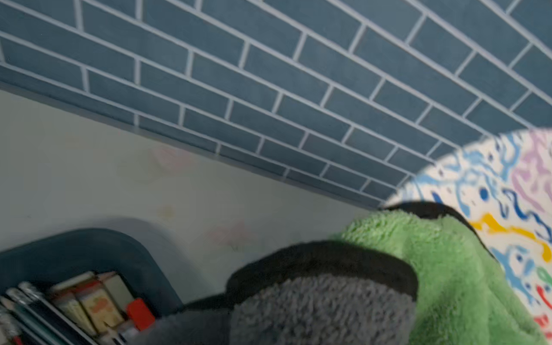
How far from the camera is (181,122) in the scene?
46.4cm

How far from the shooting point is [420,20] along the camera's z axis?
0.363 meters

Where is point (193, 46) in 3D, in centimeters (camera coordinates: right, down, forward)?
(-9.5, -13.9, 39.3)

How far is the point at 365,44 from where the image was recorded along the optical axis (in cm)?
38.4

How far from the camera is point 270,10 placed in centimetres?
36.4

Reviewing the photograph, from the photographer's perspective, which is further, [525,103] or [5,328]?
[525,103]

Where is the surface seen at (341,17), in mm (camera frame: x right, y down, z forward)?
(81, -170, 365)

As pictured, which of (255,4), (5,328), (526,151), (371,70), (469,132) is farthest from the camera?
(469,132)

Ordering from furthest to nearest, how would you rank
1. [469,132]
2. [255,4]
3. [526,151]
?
[469,132] → [255,4] → [526,151]

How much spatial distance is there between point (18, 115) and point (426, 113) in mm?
552

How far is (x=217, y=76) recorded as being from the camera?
0.418 meters

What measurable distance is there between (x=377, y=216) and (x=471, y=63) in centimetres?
42.4

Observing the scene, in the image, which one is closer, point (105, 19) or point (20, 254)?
point (20, 254)

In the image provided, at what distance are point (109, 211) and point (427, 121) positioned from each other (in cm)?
46.6

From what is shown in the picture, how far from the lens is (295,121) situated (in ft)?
1.529

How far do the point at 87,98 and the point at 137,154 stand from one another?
8.6 centimetres

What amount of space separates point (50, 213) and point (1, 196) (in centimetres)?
4.4

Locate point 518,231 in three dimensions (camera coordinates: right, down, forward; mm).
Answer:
(130, 29, 135)

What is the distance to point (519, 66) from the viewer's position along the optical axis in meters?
0.387

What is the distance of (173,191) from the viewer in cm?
41.9

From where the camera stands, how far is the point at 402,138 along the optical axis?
0.482 metres

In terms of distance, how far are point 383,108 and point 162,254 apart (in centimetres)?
36.1
